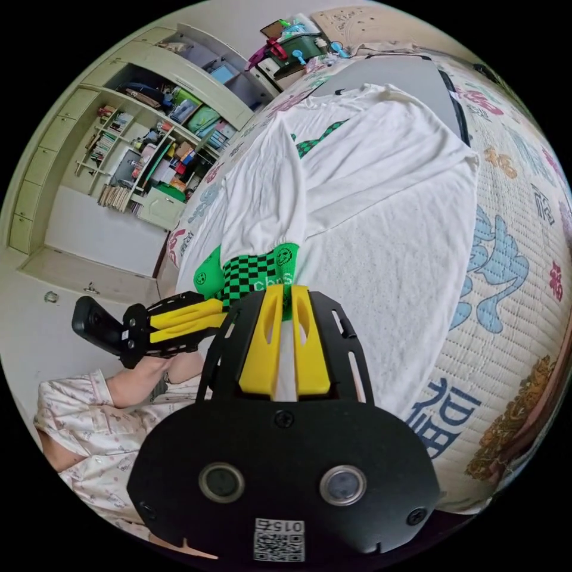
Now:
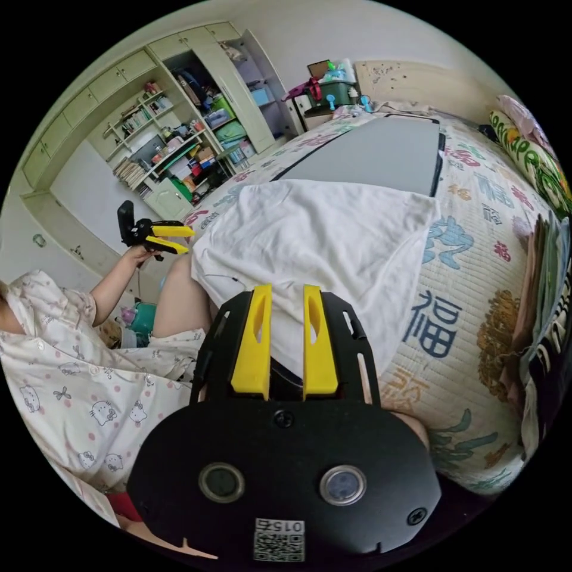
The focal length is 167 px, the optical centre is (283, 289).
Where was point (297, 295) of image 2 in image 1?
hidden
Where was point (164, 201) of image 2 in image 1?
[157, 210]
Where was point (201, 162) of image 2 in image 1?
[182, 159]
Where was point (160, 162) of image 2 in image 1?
[140, 175]
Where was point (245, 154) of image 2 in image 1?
[225, 135]
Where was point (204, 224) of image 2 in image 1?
[183, 250]
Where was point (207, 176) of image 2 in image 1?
[194, 170]
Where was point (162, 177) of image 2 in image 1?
[148, 188]
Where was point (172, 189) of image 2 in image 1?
[161, 196]
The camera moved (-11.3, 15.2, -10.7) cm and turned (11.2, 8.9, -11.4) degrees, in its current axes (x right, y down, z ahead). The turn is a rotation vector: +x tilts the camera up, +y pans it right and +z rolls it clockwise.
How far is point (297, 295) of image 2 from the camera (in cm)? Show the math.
In image 1: hidden, so can't triangulate
Depth: about 27.6 cm
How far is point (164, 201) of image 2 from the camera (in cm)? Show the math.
In image 1: (157, 210)
Lens distortion: too large to triangulate
Depth: about 192.5 cm
